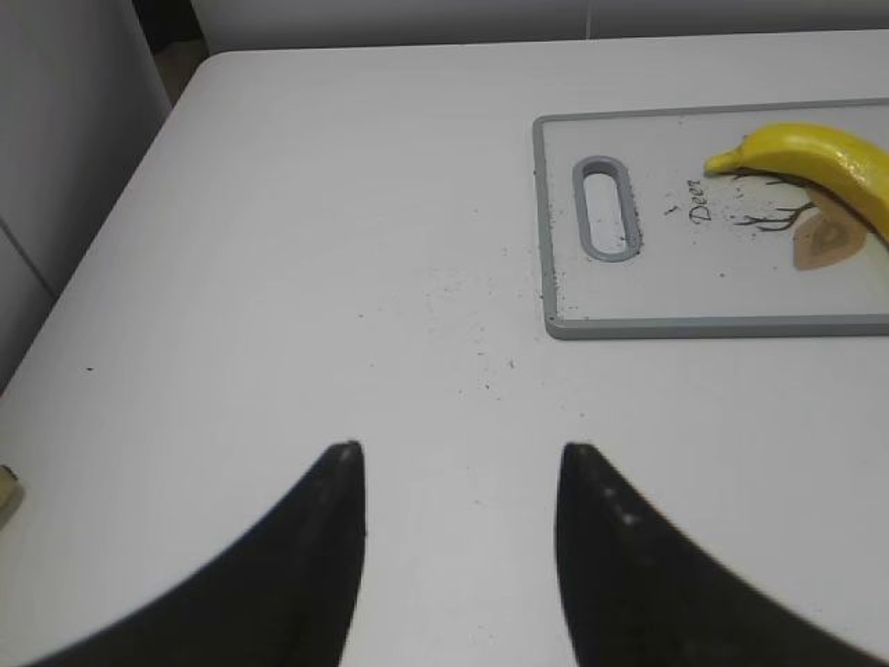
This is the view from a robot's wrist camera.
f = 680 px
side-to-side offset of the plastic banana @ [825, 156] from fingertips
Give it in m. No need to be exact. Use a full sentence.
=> The TCP must translate sideways to align with the plastic banana @ [825, 156], by 0.25 meters to the right.
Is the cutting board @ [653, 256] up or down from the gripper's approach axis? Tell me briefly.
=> It's down in the gripper's frame.
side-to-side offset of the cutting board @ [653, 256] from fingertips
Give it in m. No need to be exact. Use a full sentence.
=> The TCP must translate sideways to align with the cutting board @ [653, 256], by 0.13 meters to the right.
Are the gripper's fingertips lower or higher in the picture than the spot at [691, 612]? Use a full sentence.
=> In the picture, the gripper's fingertips appear higher than the spot at [691, 612].
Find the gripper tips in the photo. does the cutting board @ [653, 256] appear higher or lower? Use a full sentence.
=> The cutting board @ [653, 256] is higher in the photo.
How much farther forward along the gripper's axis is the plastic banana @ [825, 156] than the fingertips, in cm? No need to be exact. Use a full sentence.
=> In the pointing direction, the distance still to close between the jaws and the plastic banana @ [825, 156] is 36 centimeters.
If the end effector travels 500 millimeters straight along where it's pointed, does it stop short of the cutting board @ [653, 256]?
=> no
